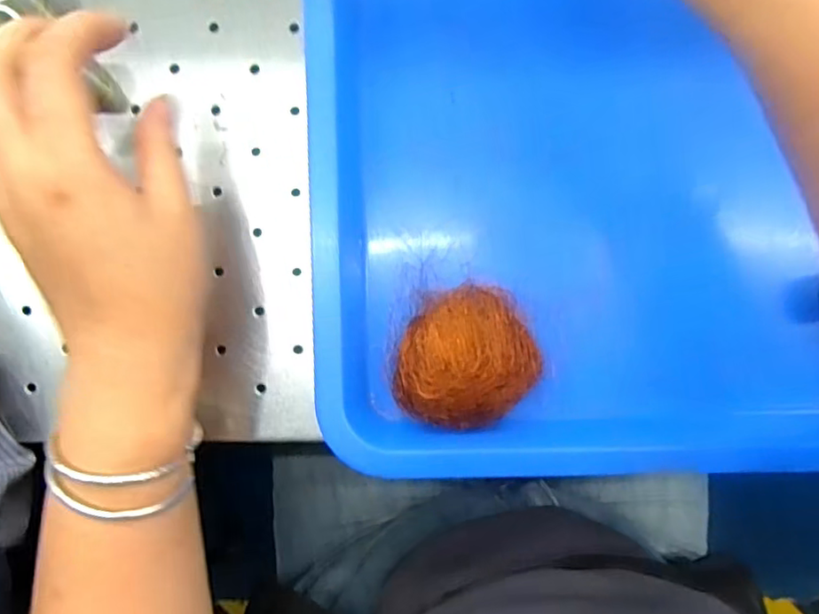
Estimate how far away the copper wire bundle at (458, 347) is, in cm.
28.1
